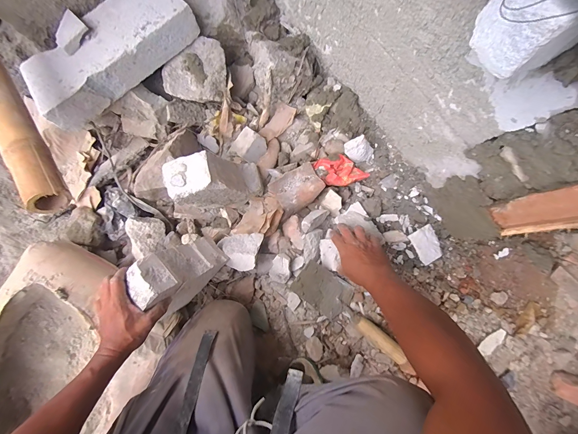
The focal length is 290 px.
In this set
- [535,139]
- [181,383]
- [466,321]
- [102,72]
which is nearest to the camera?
[535,139]

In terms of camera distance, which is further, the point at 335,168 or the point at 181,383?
the point at 335,168

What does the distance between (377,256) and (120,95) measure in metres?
0.68

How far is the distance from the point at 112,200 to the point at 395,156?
2.358 ft

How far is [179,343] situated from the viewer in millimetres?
561

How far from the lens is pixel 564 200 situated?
0.40 meters

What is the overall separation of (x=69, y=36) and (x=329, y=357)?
3.043ft

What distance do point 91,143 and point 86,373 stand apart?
0.58 metres

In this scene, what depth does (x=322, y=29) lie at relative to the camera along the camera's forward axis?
0.65 m

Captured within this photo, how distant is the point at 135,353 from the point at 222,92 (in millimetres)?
631

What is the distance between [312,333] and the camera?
2.245 ft

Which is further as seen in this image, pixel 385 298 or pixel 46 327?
pixel 46 327

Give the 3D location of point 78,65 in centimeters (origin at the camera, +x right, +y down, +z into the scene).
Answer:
(-46.6, -33.6, 60.9)

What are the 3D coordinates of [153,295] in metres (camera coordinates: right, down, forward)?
(-0.226, 0.130, 0.479)

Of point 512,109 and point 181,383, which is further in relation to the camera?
point 181,383

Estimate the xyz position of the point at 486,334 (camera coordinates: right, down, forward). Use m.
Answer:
(0.426, 0.251, 0.649)

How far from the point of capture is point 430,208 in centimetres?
69.6

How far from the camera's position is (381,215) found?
0.71 meters

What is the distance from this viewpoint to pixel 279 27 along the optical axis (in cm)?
74.7

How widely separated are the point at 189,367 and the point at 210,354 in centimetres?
3.8

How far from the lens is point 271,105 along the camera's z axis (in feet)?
2.48

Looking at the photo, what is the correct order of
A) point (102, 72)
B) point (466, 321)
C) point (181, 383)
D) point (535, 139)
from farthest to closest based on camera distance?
1. point (466, 321)
2. point (102, 72)
3. point (181, 383)
4. point (535, 139)

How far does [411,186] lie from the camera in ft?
2.28
